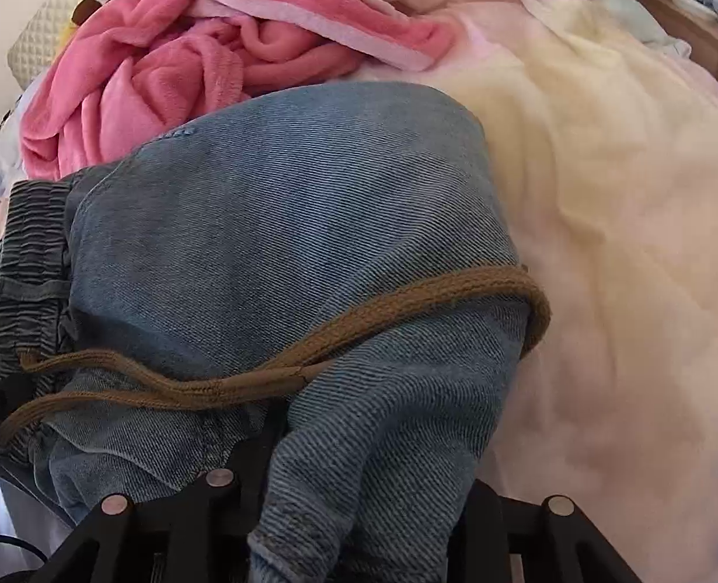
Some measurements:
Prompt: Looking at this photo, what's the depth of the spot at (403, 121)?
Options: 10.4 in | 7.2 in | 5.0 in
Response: 5.0 in

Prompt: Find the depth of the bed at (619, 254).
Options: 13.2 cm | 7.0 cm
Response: 13.2 cm

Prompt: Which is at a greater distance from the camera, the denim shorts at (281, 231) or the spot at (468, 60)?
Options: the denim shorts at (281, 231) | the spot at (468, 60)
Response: the spot at (468, 60)

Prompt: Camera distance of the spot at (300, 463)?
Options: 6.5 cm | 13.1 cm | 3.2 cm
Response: 6.5 cm

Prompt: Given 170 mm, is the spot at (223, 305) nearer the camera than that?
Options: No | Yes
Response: Yes

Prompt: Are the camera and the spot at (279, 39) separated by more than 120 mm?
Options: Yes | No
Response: Yes

